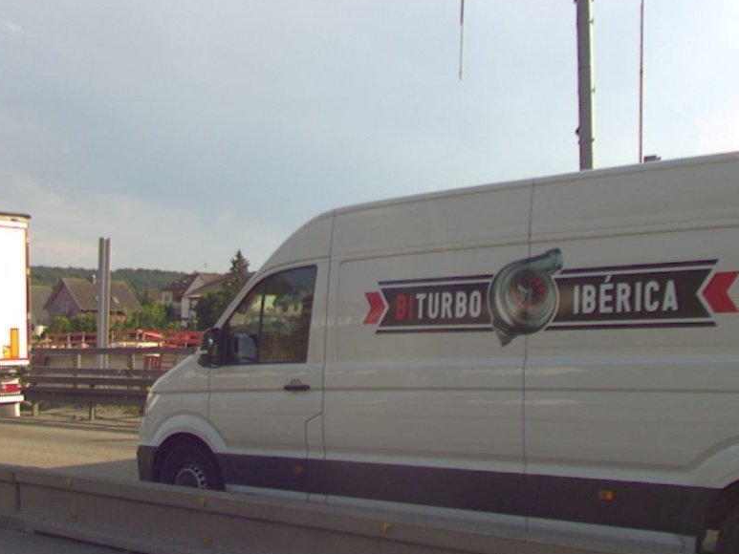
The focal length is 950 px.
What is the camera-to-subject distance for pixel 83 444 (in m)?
14.7

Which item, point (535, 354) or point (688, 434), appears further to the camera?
point (535, 354)

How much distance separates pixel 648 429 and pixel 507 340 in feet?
3.33

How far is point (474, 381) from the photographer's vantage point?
614cm

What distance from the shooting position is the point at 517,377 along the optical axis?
19.6 feet

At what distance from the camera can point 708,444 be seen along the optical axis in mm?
5273

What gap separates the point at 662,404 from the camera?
5457mm

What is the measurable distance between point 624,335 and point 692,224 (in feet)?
2.27

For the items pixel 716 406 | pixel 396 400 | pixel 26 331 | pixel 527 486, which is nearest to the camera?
pixel 716 406

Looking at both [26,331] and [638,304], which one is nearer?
[638,304]

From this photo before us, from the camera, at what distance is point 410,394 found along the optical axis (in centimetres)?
641

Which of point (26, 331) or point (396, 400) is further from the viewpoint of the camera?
point (26, 331)

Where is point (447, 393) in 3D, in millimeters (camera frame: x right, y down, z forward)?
(496, 735, 6246)

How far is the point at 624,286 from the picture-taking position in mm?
5673

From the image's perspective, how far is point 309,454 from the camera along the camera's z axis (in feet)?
22.7

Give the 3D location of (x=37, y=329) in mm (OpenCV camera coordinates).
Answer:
(-6300, 947, 17537)

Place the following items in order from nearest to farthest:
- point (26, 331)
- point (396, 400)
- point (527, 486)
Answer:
point (527, 486) → point (396, 400) → point (26, 331)

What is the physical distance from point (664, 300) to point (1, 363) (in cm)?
1410

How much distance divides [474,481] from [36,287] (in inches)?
531

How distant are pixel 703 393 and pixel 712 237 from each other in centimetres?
83

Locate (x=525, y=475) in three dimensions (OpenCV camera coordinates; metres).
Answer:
(0.94, 1.19, 5.93)

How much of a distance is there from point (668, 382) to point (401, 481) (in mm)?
1880

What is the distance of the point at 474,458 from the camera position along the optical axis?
20.1ft
